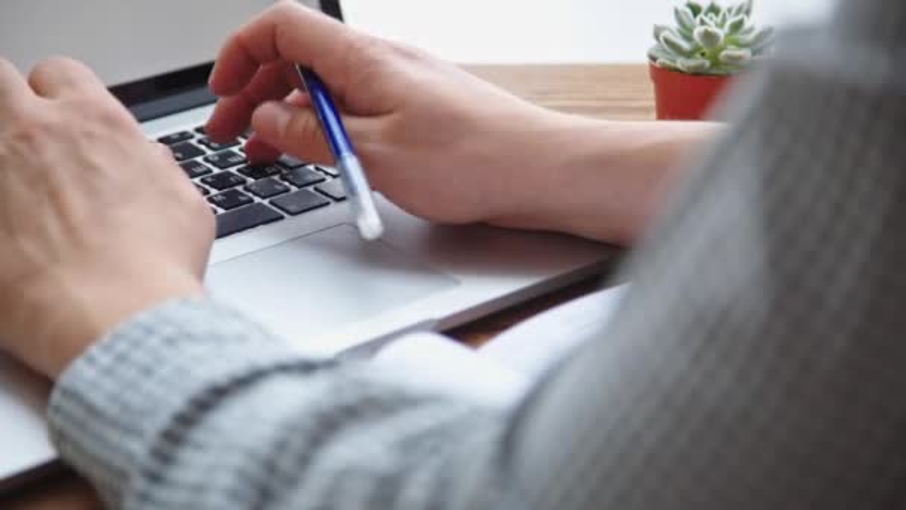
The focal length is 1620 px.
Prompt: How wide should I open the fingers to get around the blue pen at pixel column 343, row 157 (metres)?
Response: 0.01 metres.

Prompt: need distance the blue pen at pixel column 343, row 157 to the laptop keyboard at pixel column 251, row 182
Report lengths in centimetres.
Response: 9 centimetres.

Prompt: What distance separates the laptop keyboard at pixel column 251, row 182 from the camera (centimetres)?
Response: 79 centimetres.

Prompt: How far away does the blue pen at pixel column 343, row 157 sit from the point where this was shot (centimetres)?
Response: 71 centimetres.

